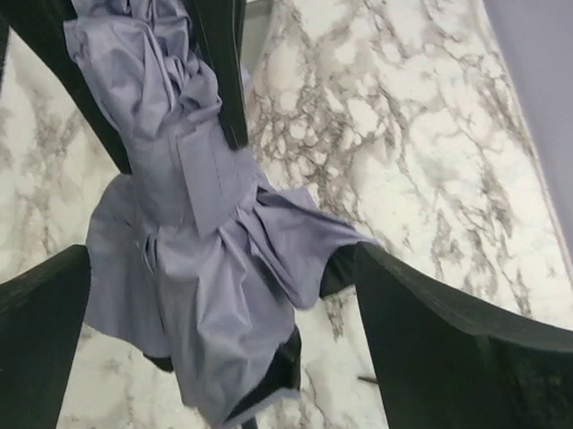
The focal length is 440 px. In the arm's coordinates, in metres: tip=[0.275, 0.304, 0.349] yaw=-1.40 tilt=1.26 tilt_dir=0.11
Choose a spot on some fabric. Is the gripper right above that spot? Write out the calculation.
Fabric: pixel (207, 256)
Spot straight below the gripper: (223, 254)
Error right in the image ≈ -0.008 m
Error up in the image ≈ -0.005 m
Image right, in the arm's axes = (cos(yaw), sin(yaw)) = (cos(-1.40), sin(-1.40)) = (0.170, -0.985)
Image up, in the arm's axes = (-sin(yaw), cos(yaw)) = (0.985, 0.170)
Move = error right × image right + error up × image up = -0.008 × (0.170, -0.985) + (-0.005) × (0.985, 0.170) = (-0.006, 0.007) m
Target = tip + move = (0.275, 0.304) + (-0.006, 0.007) = (0.269, 0.311) m
Length of the move = √((-0.006)² + 0.007²) = 0.009 m
Lined up (within 0.02 m)? 0.009 < 0.02, so yes
